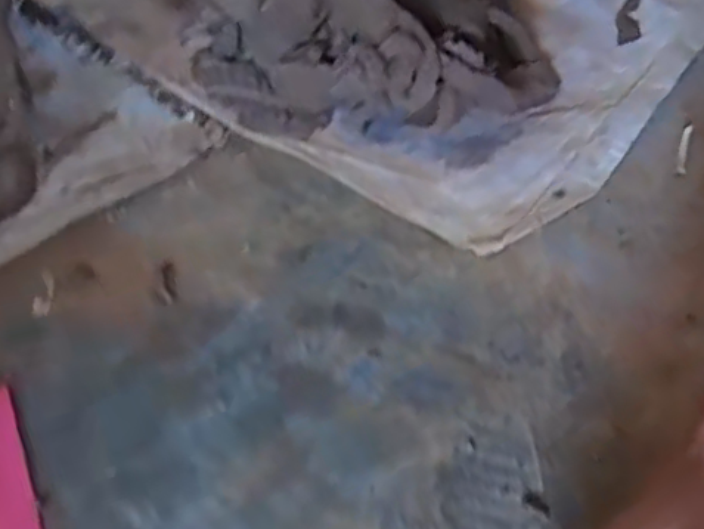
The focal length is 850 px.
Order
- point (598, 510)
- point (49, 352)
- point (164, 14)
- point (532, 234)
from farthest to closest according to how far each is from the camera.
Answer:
1. point (164, 14)
2. point (532, 234)
3. point (49, 352)
4. point (598, 510)

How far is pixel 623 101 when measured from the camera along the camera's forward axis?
0.617 meters

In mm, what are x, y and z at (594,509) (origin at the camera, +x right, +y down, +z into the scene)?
(120, 120, 419)

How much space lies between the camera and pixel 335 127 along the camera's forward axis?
0.611 metres

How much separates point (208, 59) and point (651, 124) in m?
0.337

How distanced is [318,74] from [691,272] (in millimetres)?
284

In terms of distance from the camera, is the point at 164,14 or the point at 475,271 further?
the point at 164,14

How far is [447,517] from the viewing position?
427 millimetres

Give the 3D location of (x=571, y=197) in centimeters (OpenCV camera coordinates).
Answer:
(15.0, -4.5, 56.2)

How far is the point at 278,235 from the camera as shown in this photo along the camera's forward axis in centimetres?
54.6

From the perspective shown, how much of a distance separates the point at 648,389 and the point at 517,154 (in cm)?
19.2

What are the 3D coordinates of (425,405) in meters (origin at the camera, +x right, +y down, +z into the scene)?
(0.041, 0.076, 0.468)

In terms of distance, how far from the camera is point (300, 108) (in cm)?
61.5

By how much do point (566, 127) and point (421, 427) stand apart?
0.263 m

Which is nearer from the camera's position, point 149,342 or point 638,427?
point 638,427

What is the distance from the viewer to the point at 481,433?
1.491 feet

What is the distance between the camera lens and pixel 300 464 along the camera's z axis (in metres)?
0.449

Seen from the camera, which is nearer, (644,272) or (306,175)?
(644,272)

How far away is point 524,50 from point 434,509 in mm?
375

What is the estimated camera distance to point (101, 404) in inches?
18.43

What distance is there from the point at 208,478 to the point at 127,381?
2.83 inches

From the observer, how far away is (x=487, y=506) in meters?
0.430

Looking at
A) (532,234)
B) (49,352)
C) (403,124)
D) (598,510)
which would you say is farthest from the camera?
(403,124)
